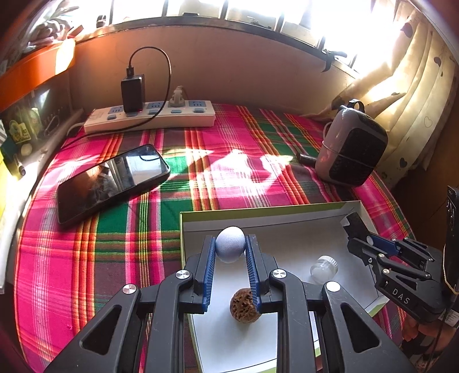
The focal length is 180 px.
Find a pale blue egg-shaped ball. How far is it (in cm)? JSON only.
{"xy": [230, 248], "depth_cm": 10.6}
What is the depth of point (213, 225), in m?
0.171
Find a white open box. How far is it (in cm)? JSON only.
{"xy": [290, 221], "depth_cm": 19.6}
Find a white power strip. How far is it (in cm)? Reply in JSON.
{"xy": [149, 116], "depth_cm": 26.2}
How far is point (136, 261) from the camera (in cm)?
14.3
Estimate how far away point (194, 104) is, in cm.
30.9
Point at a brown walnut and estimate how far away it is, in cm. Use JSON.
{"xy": [244, 306], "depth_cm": 11.4}
